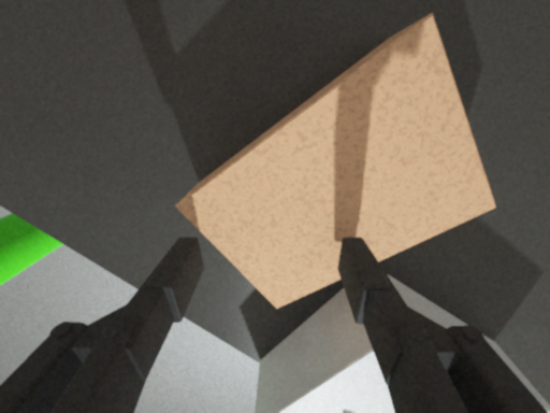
Q: Need depth of the spot at (x=97, y=183) from the camera. Use a full sentence.
A: From the lens, the spot at (x=97, y=183) is about 14.0 cm away.
Q: How much distance separates the camera from the box at (x=348, y=171)? Use a full sentence.
A: The range from the camera to the box at (x=348, y=171) is 9.5 cm.
Q: From this vantage point, how far off is the spot at (x=244, y=272)? Use a full sentence.
A: Looking through the camera, the spot at (x=244, y=272) is about 12.3 cm away.
Q: What's the extra depth of the spot at (x=260, y=396) beyond the spot at (x=309, y=228)? Use a full sentence.
A: Relative to the camera, the spot at (x=260, y=396) is deeper than the spot at (x=309, y=228) by 7.7 cm.
Q: What distance is the spot at (x=544, y=72) from the camera at? Use a full sentence.
A: In this image, the depth of the spot at (x=544, y=72) is roughly 10.5 cm.
Q: The spot at (x=335, y=308) vs the spot at (x=39, y=55), which is nearer the lens? Use a full sentence.
A: Checking the spot at (x=335, y=308) against the spot at (x=39, y=55), the one with less depth is the spot at (x=39, y=55).
Q: If I drew a straight line from the spot at (x=97, y=183) to the spot at (x=335, y=308), how long would it be? Use a full sentence.
A: A straight line from the spot at (x=97, y=183) to the spot at (x=335, y=308) would be 18.5 cm long.
